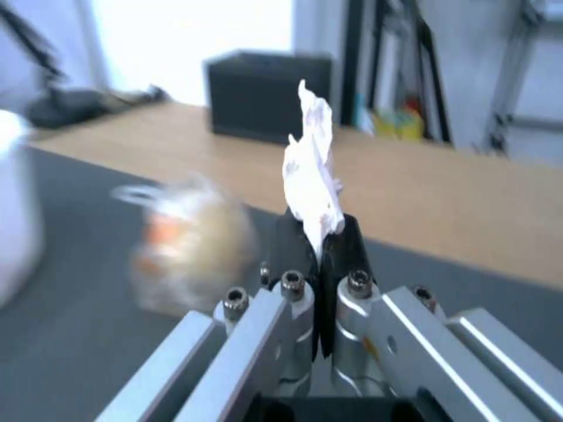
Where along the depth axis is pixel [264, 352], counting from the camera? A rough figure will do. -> 3 inches.
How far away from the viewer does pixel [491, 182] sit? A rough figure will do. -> 17 inches.
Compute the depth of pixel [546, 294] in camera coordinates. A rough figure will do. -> 11 inches.
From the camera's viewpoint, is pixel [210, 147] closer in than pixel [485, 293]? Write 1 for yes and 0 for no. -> 0
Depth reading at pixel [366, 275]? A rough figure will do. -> 4 inches.
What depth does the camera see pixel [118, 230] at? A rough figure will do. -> 12 inches.
